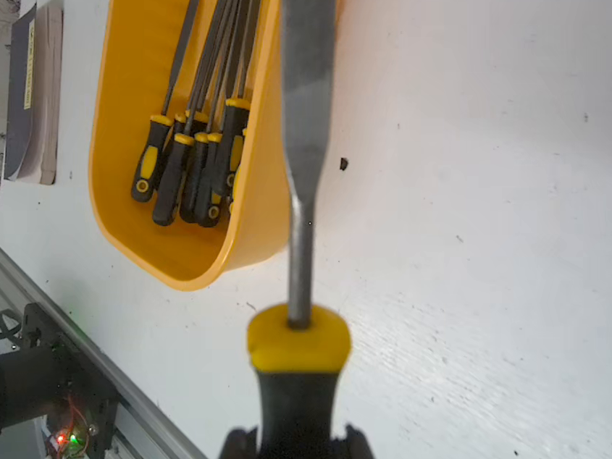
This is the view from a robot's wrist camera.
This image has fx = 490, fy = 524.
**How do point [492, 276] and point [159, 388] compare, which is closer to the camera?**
point [492, 276]

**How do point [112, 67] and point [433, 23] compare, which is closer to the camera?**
point [433, 23]

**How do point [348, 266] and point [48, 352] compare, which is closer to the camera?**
point [348, 266]

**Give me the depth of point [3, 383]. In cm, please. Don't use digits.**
forty-three centimetres

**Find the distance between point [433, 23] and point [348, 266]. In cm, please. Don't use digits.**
thirteen centimetres

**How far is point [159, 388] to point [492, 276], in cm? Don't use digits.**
twenty-eight centimetres

